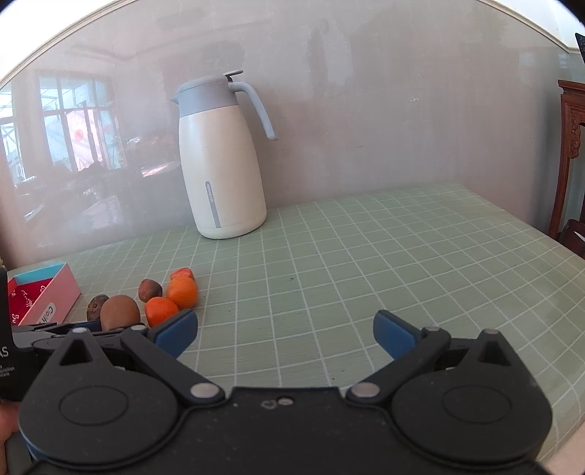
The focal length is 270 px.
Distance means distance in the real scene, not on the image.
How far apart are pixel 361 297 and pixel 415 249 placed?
0.123m

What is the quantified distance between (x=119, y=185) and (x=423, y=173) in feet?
2.255

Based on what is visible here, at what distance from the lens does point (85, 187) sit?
490 mm

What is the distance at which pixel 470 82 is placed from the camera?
1.523ft

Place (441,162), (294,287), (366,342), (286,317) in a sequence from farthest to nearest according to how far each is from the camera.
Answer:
(441,162), (294,287), (286,317), (366,342)

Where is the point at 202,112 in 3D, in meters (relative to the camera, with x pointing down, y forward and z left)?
(-0.204, 0.359, 0.127)

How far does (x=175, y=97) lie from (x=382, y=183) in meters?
0.450

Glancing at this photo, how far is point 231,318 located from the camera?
27.4cm

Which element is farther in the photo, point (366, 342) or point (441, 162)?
point (441, 162)

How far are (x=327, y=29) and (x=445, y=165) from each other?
1.349ft

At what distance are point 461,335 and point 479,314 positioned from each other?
0.037m

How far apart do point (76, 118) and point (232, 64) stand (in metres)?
0.371

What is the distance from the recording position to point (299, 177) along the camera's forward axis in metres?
0.540

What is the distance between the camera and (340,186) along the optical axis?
21.87 inches

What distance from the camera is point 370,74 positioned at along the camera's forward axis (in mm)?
457

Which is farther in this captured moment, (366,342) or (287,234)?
(287,234)

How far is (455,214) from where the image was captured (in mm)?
410

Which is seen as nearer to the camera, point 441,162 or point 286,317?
point 286,317

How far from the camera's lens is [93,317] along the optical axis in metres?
0.266

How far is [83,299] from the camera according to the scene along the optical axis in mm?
336

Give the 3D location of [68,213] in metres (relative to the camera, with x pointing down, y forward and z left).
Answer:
(-0.086, 0.506, 0.535)

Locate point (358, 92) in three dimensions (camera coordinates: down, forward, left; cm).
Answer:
(-31.5, 47.4, -14.5)

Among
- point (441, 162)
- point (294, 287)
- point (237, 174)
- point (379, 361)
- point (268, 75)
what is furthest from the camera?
point (441, 162)
